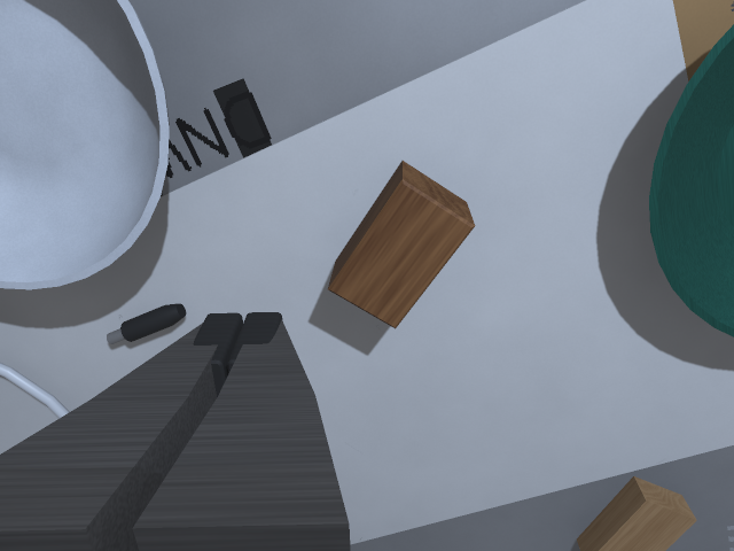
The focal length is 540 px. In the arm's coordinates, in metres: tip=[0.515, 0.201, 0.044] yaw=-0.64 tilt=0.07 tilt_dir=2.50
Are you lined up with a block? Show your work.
Block: at (400, 246)
Going straight down, the gripper lands at: (312, 199)
Offset right in the image ≈ 0.036 m
Offset up in the image ≈ -0.008 m
Image right, in the arm's axes = (cos(yaw), sin(yaw)) = (cos(-0.64), sin(-0.64)) = (0.802, -0.597)
Image up, in the arm's axes = (-sin(yaw), cos(yaw)) = (0.597, 0.802)
Move = offset right × image right + offset up × image up = 0.036 × (0.802, -0.597) + (-0.008) × (0.597, 0.802) = (0.024, -0.028) m
New position = tip + move = (0.515, 0.201) + (0.024, -0.028) = (0.539, 0.173) m
Distance to move = √(0.024² + (-0.028)²) = 0.037 m
Lined up (within 0.02 m)? 0.037 ≥ 0.02, so no
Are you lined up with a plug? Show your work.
Plug: at (148, 324)
Going straight down, the gripper lands at: (312, 199)
Offset right in the image ≈ -0.076 m
Offset up in the image ≈ -0.054 m
Image right, in the arm's axes = (cos(yaw), sin(yaw)) = (cos(-0.64), sin(-0.64)) = (0.802, -0.597)
Image up, in the arm's axes = (-sin(yaw), cos(yaw)) = (0.597, 0.802)
Move = offset right × image right + offset up × image up = -0.076 × (0.802, -0.597) + (-0.054) × (0.597, 0.802) = (-0.093, 0.002) m
New position = tip + move = (0.515, 0.201) + (-0.093, 0.002) = (0.422, 0.203) m
Distance to move = √((-0.093)² + 0.002²) = 0.093 m
Lined up (within 0.02 m)? 0.093 ≥ 0.02, so no
